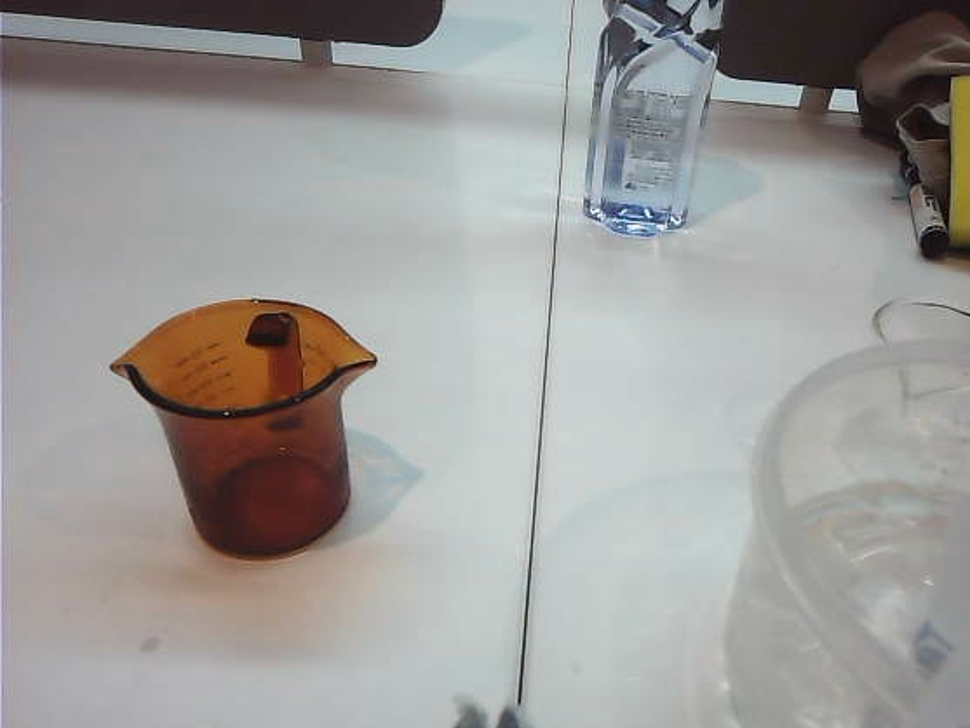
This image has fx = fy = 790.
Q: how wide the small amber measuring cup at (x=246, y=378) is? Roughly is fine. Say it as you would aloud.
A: Six centimetres
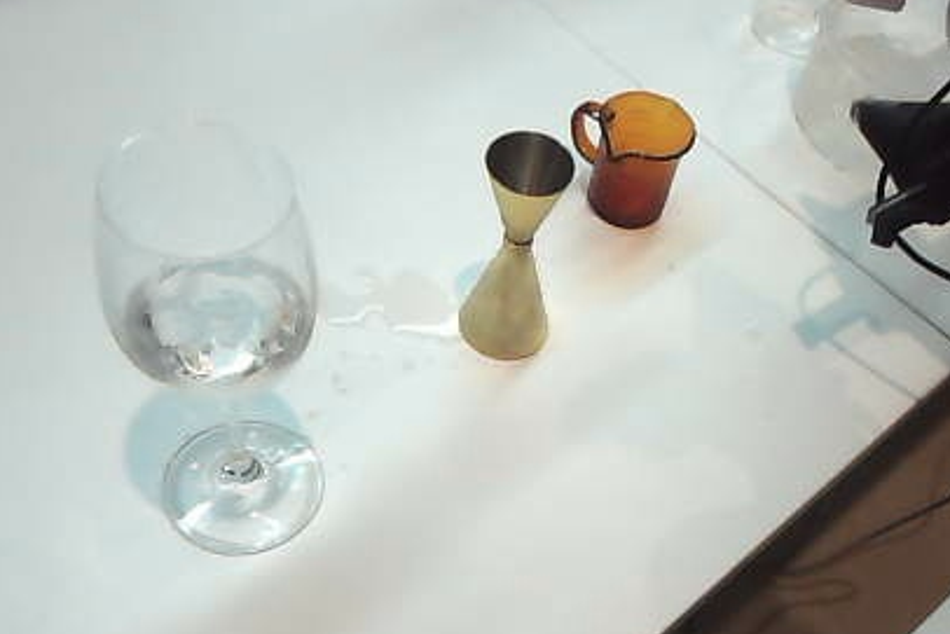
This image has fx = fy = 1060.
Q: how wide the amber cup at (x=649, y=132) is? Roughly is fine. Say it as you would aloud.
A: Six centimetres
